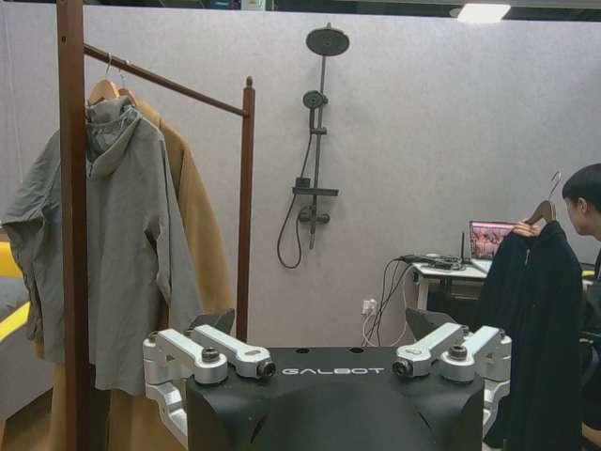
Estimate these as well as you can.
1. Please report the distance between the lens and the point at [41, 277]. Report lengths in feet.
3
2. Which is more close to camera, the point at [470, 252] or the point at [130, 225]?
point at [130, 225]
3. how far the point at [470, 252] from the point at [130, 225]
Report lengths in feet.
7
